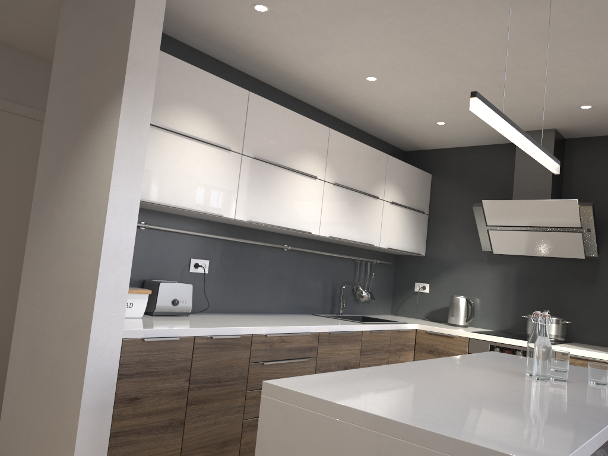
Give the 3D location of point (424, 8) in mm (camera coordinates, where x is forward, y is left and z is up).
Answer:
(2541, -583, 1059)

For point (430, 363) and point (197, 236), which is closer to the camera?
point (430, 363)

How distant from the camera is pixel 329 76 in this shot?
11.6 feet

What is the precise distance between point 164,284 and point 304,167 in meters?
1.28

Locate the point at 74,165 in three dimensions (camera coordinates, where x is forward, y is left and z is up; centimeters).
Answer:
(247, 108, 29)

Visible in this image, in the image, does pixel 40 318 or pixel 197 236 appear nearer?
pixel 40 318

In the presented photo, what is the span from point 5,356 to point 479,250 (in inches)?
151

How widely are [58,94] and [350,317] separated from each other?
2.79 m

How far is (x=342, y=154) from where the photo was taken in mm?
3978

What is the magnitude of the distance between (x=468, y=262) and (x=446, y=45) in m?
2.38

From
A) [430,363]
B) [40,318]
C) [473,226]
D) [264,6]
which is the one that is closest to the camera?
[430,363]

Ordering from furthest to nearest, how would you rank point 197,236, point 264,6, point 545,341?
point 197,236 > point 264,6 > point 545,341

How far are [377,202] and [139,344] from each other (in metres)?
2.53

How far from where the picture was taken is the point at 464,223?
483 cm

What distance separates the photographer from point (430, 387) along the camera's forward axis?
171cm

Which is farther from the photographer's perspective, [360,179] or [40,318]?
[360,179]

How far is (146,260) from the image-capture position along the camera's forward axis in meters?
3.07

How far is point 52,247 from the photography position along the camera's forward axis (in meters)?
2.51

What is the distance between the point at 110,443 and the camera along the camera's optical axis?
2.27m

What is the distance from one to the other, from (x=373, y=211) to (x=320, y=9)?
199 cm

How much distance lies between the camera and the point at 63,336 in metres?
2.33

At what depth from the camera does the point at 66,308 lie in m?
2.34

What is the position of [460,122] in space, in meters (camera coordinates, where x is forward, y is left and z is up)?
(4.23, -1.26, 0.85)
